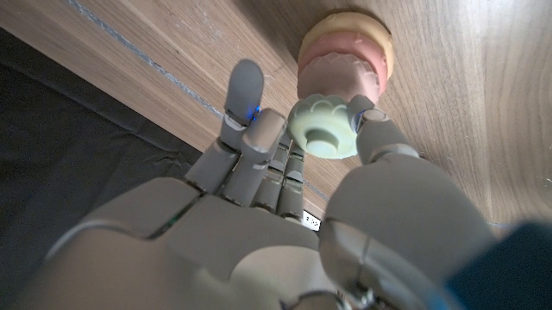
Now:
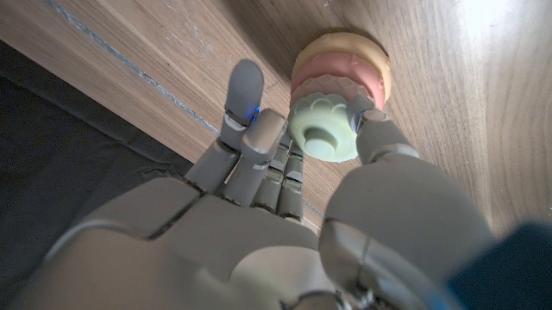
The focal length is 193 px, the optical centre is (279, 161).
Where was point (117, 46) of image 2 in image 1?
[128, 35]
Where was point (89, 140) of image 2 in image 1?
[101, 131]
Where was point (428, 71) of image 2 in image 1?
[428, 47]
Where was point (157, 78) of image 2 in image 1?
[166, 66]
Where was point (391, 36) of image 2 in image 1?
[393, 14]
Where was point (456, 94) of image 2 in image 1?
[456, 69]
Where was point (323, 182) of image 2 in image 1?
[327, 164]
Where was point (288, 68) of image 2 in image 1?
[294, 50]
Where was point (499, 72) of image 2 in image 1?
[496, 45]
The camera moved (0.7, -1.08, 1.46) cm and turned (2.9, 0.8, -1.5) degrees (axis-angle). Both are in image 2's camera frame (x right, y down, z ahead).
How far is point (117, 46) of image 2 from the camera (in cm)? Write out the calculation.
Same point in image 1: (128, 35)
Lens distortion: small, but non-square pixels can throw off triangulation
Estimated depth: about 26.2 cm
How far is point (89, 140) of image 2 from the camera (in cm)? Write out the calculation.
Same point in image 1: (101, 131)
Lens distortion: small
Corrected for the turn = (101, 131) rotated by (-2.9, -0.8, 1.5) degrees = (98, 136)
Disparity in x = 98 - 89 = 9 px, too small to triangulate
Estimated depth: about 42.7 cm
